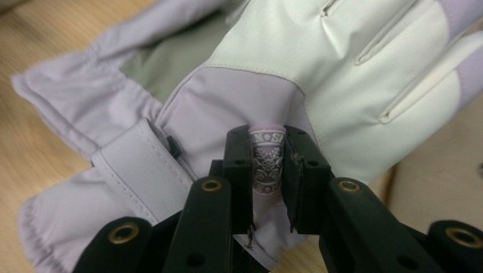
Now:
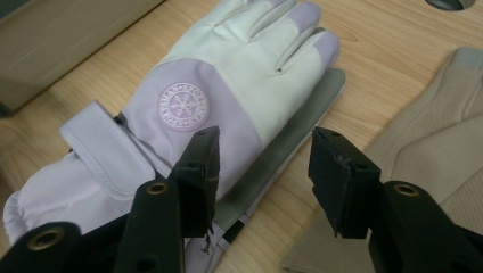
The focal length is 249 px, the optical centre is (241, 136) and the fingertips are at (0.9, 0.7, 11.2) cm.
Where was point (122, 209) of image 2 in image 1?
[79, 57]
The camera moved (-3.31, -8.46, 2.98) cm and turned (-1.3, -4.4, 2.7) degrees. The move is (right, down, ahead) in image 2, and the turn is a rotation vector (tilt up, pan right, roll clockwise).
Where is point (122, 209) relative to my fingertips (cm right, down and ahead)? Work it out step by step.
Match in image 1: (79, 57)
Lens distortion: small
Without the rotation = (79, 57) rotated by (1.3, 4.4, -2.7) degrees = (101, 62)
Parallax in y = 62 - 209 = -147 px
Pixels from centre = 62 - 136 = -74 px
Depth = (focal length × move down - pixels from centre × move ahead) / parallax = (249 × (-8.46) - (-74) × 2.98) / (-147) = (-2106.54 - (-220.52)) / (-147) = -1886.02 / (-147) = 12.8 cm
Right of the camera = (x - centre x) × depth / focal length = (122 - 241) × 12.8 / 249 = -6.1 cm
Down from the camera = (y - centre y) × depth / focal length = (209 - 136) × 12.8 / 249 = 3.8 cm
From the fingertips = (right, down, depth) - fingertips = (-6.1, 3.8, 12.8) - (0.9, 0.7, 11.2) = (-7.0, 3.1, 1.6) cm
If I closed now, would that point be between the fingertips? no
